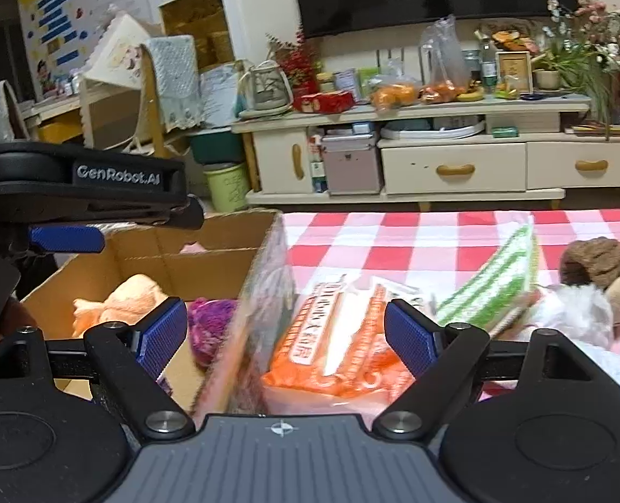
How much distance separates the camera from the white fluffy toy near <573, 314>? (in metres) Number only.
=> 0.237
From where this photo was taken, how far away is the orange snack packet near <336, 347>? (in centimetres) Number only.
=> 23.7
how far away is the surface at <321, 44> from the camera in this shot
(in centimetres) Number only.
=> 150.5
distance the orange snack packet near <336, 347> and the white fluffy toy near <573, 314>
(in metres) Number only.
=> 0.170
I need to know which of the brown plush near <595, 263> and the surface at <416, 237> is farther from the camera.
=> surface at <416, 237>
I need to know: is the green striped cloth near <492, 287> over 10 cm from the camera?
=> Yes.
